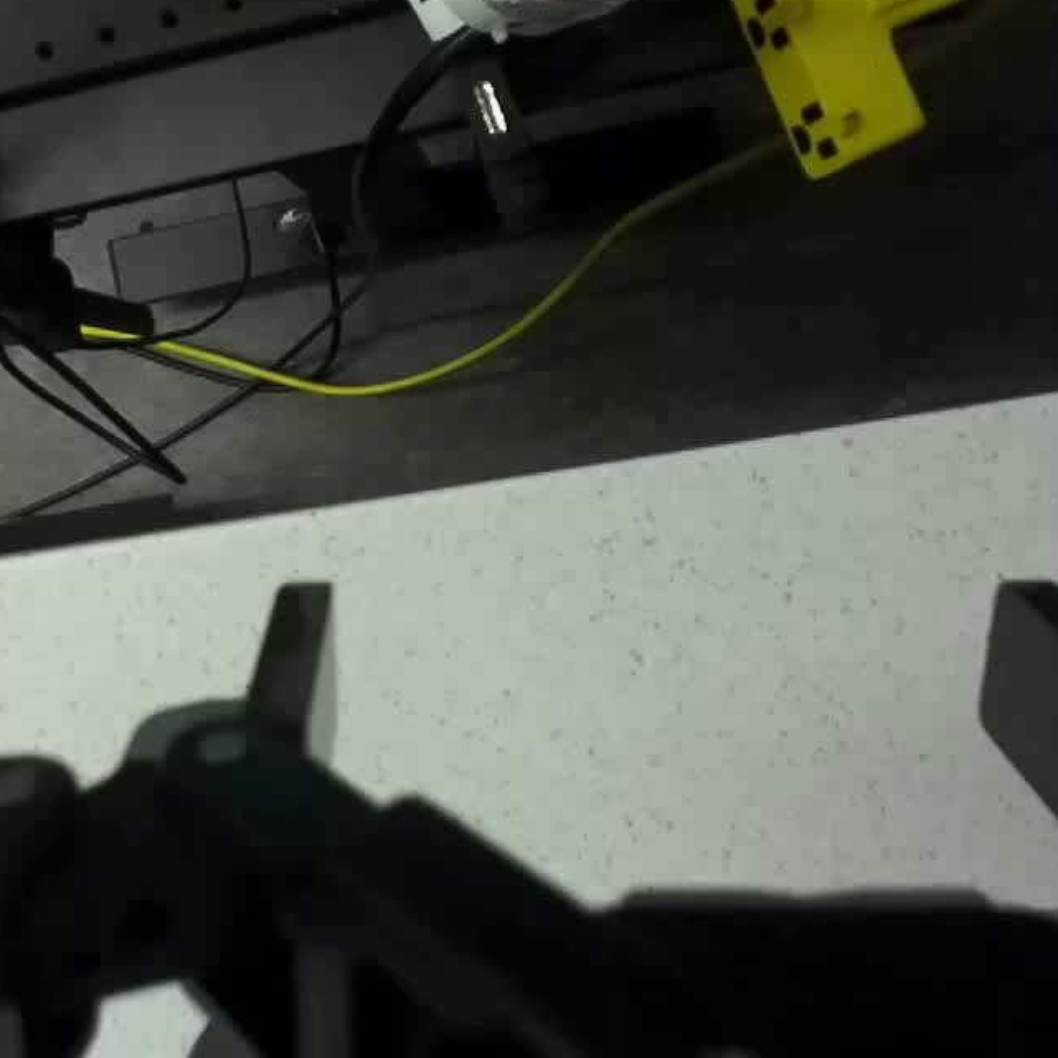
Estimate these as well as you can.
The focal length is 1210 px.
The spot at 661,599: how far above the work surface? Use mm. 0
